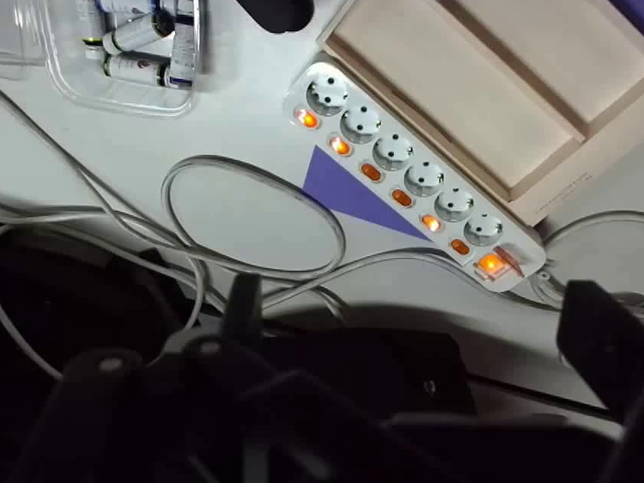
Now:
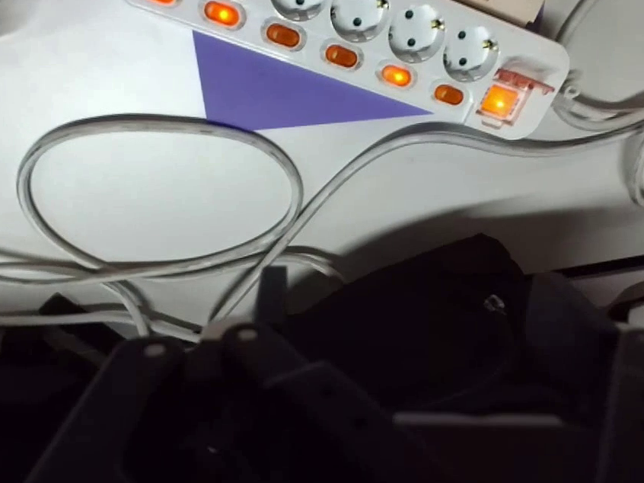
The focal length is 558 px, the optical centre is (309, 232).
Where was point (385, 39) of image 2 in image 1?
[433, 200]
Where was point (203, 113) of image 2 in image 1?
[301, 186]
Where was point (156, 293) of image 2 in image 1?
[218, 276]
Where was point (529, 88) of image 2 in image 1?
[511, 266]
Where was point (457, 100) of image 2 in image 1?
[464, 252]
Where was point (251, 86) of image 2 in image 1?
[339, 183]
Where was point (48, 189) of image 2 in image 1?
[182, 188]
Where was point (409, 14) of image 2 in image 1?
[455, 189]
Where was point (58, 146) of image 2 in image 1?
[203, 168]
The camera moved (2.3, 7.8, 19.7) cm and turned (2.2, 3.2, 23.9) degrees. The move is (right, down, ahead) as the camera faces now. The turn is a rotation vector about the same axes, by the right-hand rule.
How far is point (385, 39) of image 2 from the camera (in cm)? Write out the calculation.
Same point in image 1: (433, 200)
Lens distortion: small
With the camera's turn undone = (433, 200) rotated by (-2.2, -3.2, -23.9) degrees = (382, 181)
Disparity in y = 181 - 39 = 142 px
Pixels from centre = 181 - 232 = -51 px
Depth = (focal length * move down - pixels from centre * move ahead) / disparity = (558 * 7.8 - (-51) * 19.7) / 142 = (4352.4 - (-1004.7)) / 142 = 5357.1 / 142 = 37.7 cm
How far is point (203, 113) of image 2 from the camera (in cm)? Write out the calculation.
Same point in image 1: (301, 186)
Lens distortion: small
With the camera's turn undone = (301, 186) rotated by (-2.2, -3.2, -23.9) degrees = (257, 220)
Disparity in y = 220 - 113 = 107 px
Pixels from centre = 220 - 232 = -12 px
Depth = (focal length * move down - pixels from centre * move ahead) / disparity = (558 * 7.8 - (-12) * 19.7) / 107 = (4352.4 - (-236.4)) / 107 = 4588.8 / 107 = 42.9 cm
